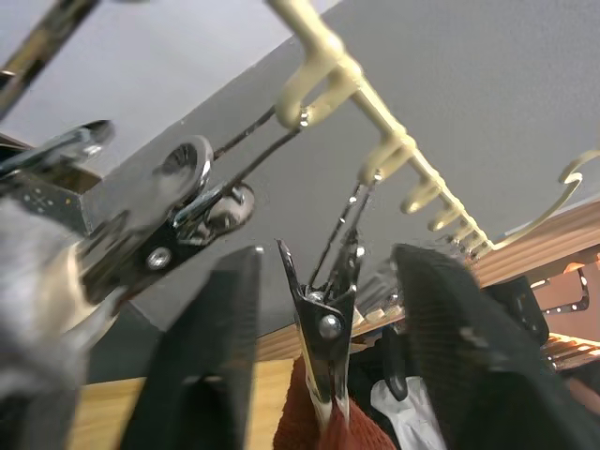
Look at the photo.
Input: Report the depth value at the metal clip at (x=323, y=323). I need it in centimetres. Leave out the unit.
Output: 11.4
Input: How much larger is the depth of the spot at (x=474, y=41) than that of the spot at (x=548, y=254)? I need it in centimetres. Leave out the unit.
Output: 28.1
Input: Is it the case that the spot at (x=495, y=399) is closer to the camera than the spot at (x=560, y=89)? Write 1 for yes and 0 for no.
Output: 1
Input: Which is at a greater distance from the camera, the spot at (x=473, y=121) or the spot at (x=224, y=315)?
Output: spot at (x=473, y=121)
Input: What's the depth of the spot at (x=322, y=425) in this frame? I need it in centimetres. Leave out the unit.
Output: 10.2
